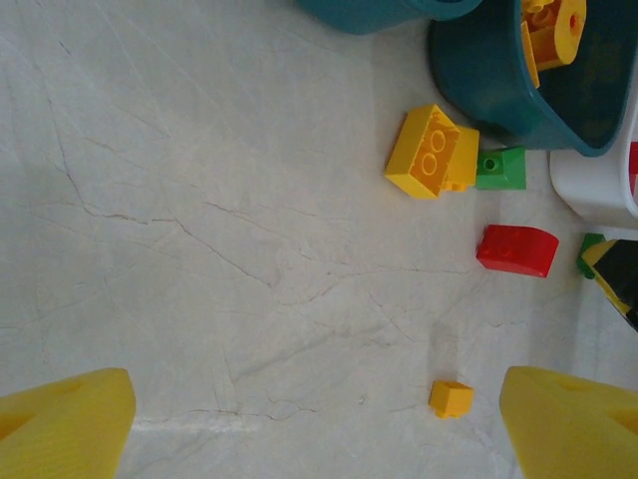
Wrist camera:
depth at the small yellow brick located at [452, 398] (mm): 283
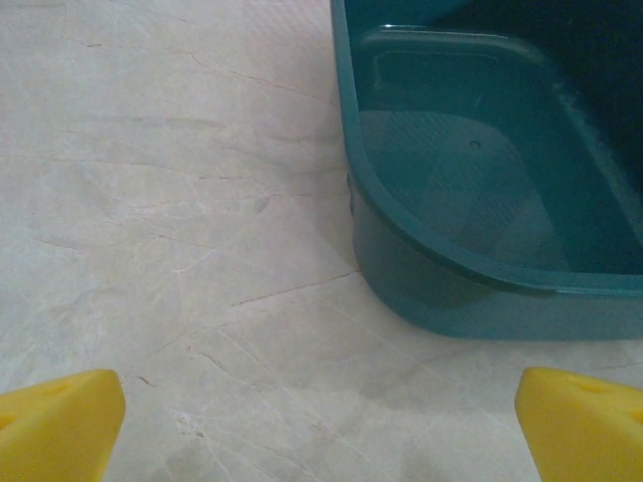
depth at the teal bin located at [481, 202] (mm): 192
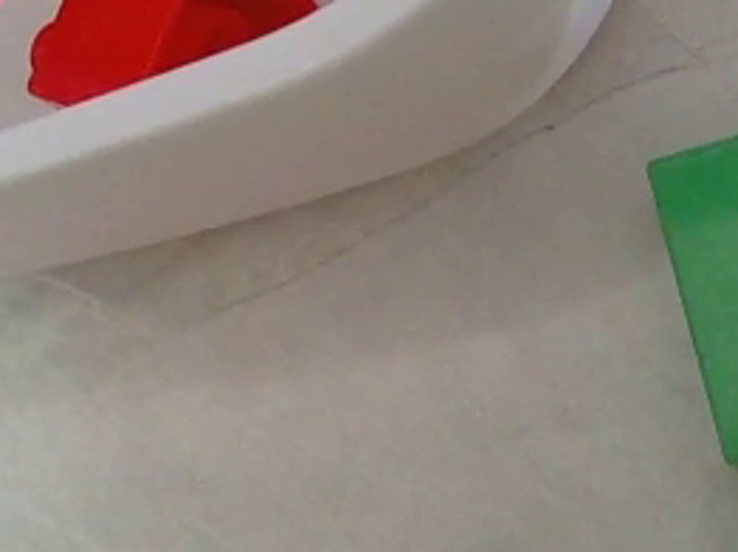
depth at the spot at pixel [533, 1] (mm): 115
